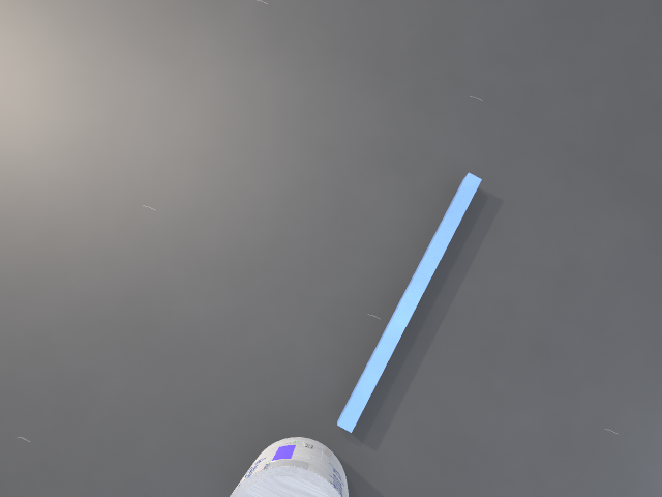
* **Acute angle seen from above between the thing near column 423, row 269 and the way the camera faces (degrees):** 28
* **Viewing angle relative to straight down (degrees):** 9
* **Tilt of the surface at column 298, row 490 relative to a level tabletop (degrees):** 0
